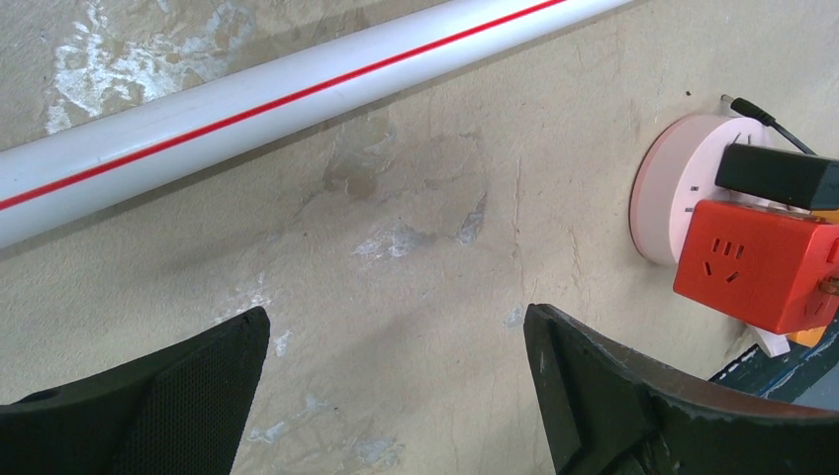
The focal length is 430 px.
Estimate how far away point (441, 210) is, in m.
0.212
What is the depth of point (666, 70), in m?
0.249
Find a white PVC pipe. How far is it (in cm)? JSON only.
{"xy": [88, 167], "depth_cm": 12.5}
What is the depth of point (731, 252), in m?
0.232
